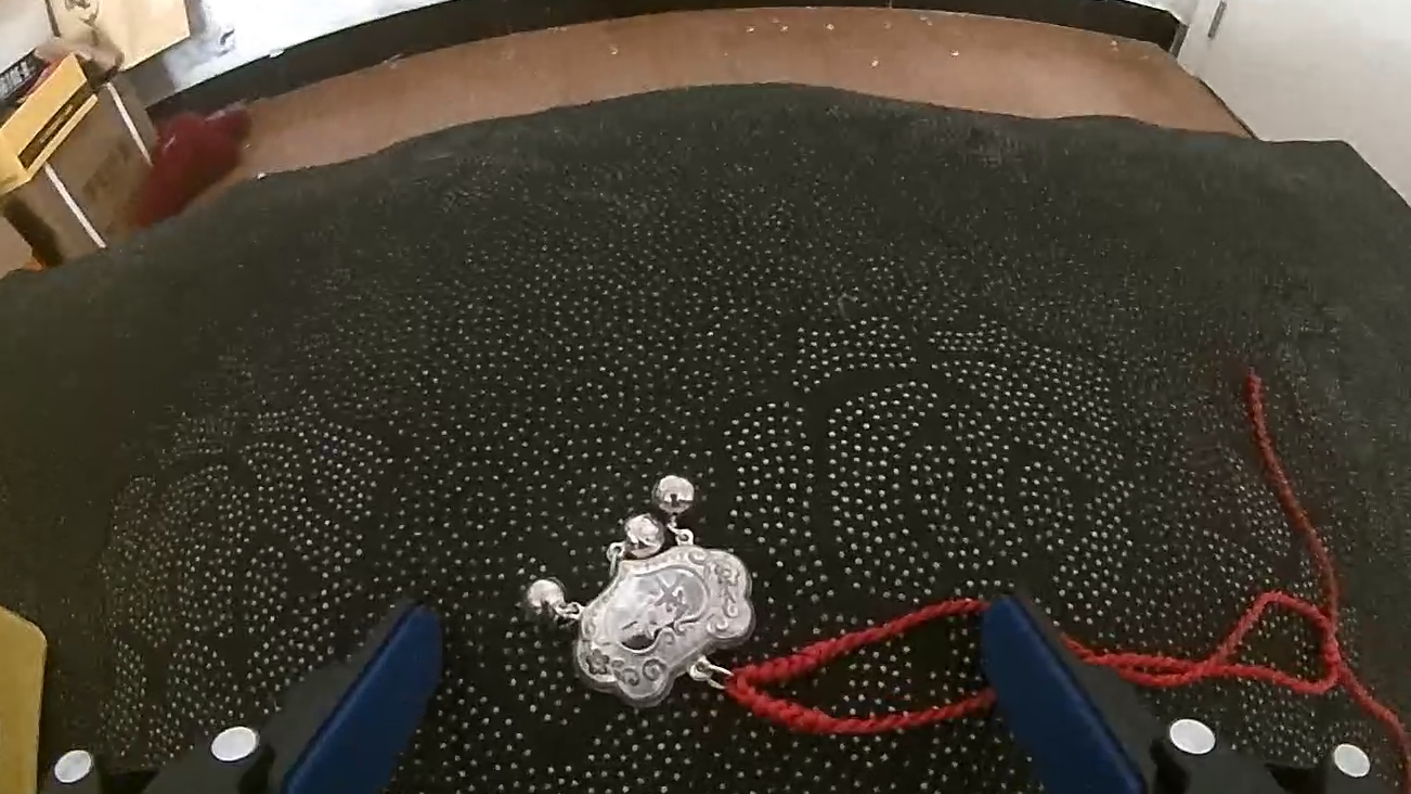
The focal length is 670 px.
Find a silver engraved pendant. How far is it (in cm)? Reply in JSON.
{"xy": [675, 604], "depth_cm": 11.0}
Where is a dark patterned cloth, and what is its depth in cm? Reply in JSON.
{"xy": [928, 355], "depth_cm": 14.1}
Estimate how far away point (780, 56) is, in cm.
106.6
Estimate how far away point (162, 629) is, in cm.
10.6
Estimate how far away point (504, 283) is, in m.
0.155
